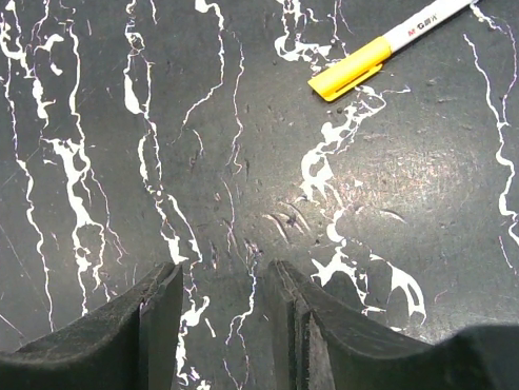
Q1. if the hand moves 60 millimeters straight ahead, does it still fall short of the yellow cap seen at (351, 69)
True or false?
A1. True.

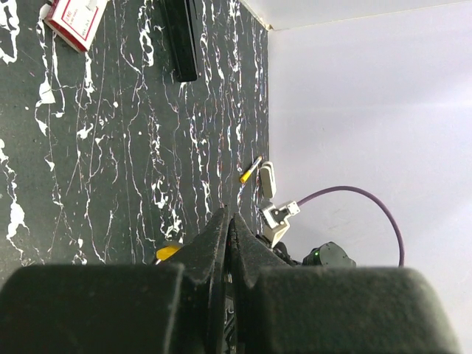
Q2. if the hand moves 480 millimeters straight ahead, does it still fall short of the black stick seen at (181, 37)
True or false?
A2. False.

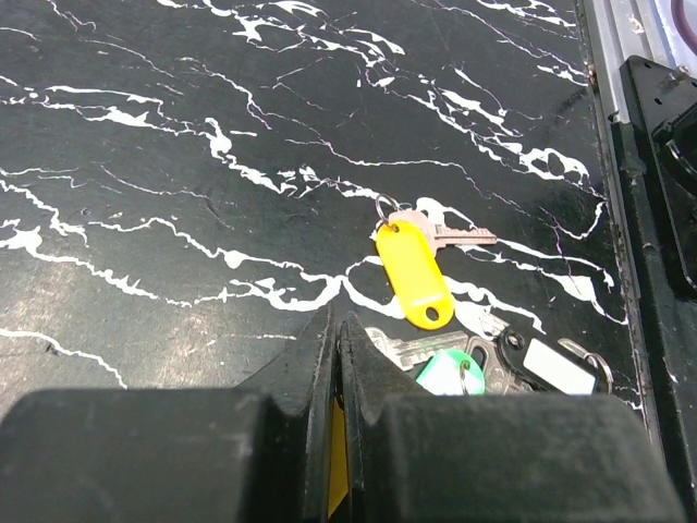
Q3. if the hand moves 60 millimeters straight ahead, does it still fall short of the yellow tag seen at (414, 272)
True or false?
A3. False.

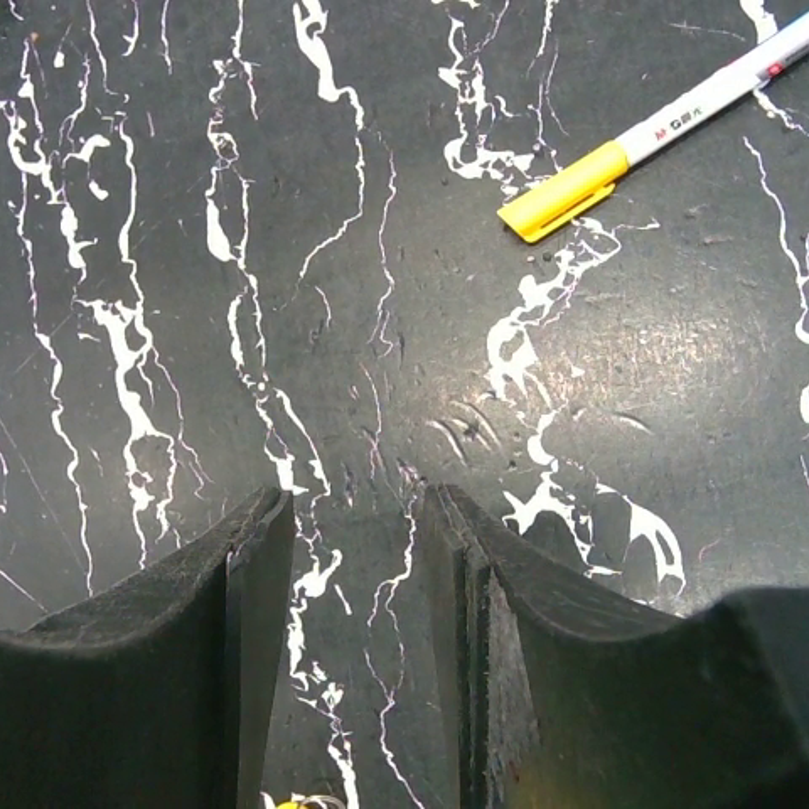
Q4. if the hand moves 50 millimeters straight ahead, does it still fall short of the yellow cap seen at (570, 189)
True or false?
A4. True.

